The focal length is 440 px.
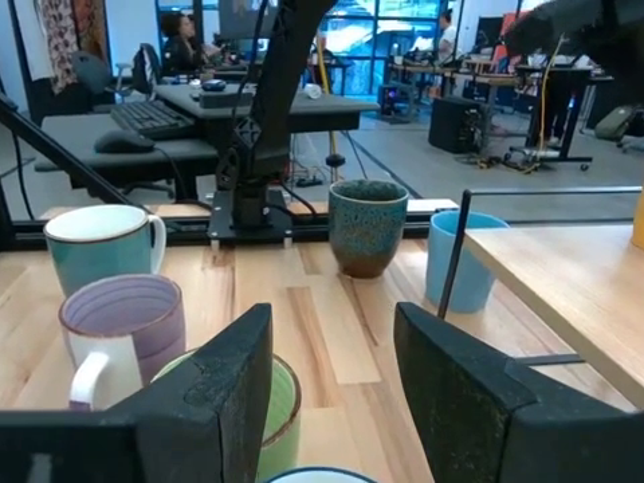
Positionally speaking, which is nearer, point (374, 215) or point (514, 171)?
point (374, 215)

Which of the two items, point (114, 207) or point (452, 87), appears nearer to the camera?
point (114, 207)

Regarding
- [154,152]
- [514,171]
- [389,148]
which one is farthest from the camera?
[389,148]

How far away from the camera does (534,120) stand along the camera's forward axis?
3.890 meters

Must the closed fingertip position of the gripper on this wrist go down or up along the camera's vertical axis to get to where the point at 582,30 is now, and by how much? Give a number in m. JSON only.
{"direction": "up", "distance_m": 0.149}

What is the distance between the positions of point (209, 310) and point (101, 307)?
0.538 feet

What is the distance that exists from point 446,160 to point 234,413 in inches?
166.55

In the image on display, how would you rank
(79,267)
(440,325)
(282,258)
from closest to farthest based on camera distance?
(440,325) < (79,267) < (282,258)

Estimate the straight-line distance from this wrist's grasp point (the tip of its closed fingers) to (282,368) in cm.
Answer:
16.0

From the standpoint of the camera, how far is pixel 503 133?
4378 mm

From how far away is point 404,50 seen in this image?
4820 mm

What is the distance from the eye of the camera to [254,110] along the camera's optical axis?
1.852 feet

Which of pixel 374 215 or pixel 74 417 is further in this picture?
pixel 374 215

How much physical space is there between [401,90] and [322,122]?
437.2cm

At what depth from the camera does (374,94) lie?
196.64 inches

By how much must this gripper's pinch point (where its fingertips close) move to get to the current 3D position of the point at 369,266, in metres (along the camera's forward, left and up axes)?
(0.451, -0.055, -0.012)

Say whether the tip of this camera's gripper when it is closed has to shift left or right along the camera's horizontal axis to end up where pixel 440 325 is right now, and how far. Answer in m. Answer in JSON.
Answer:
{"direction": "right", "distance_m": 0.020}

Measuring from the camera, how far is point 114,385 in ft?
0.962

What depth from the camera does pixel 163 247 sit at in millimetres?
490

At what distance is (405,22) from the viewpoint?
470.2cm

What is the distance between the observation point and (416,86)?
5149 millimetres

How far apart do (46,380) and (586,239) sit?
476 millimetres

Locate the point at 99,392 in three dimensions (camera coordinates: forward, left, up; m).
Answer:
(0.281, 0.148, -0.101)

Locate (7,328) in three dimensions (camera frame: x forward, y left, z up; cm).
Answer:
(43.9, 33.2, -9.1)

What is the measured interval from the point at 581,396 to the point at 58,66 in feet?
13.918

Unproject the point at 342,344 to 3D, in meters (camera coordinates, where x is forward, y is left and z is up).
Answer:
(0.449, -0.021, -0.105)

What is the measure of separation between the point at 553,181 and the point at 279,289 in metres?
3.541
